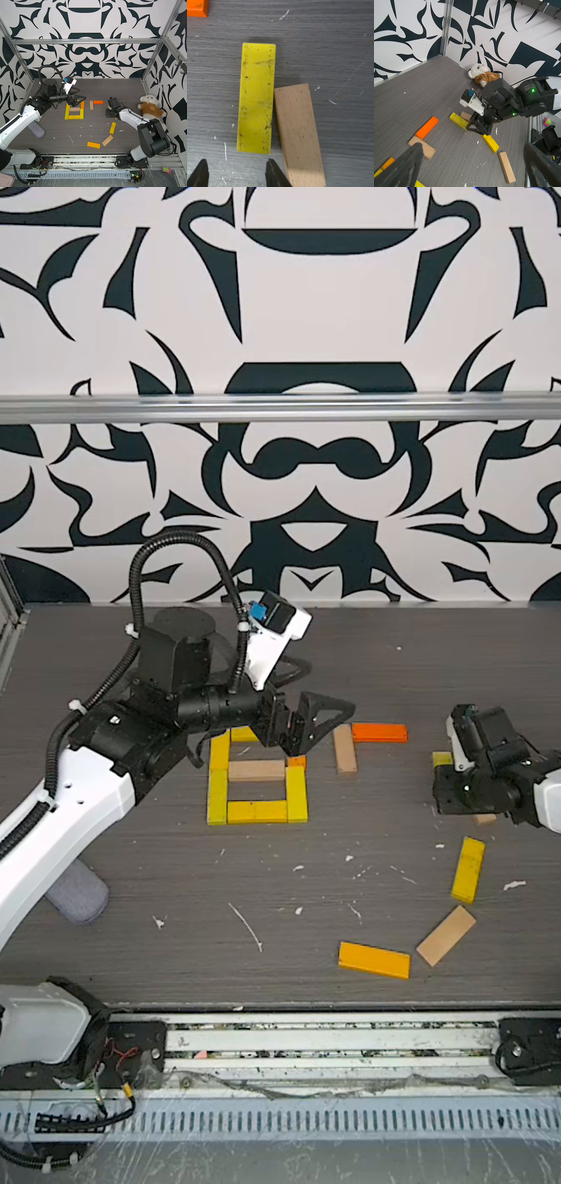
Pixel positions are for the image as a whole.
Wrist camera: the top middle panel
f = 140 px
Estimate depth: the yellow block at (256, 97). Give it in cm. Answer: 12.4cm.
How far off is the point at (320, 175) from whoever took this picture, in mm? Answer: It's 136mm away.
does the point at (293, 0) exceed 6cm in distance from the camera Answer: yes
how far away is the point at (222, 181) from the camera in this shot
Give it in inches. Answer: I'd estimate 5.3in.
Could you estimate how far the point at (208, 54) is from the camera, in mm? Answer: That's 127mm.
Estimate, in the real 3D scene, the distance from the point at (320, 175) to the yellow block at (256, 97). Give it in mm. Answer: About 80mm.
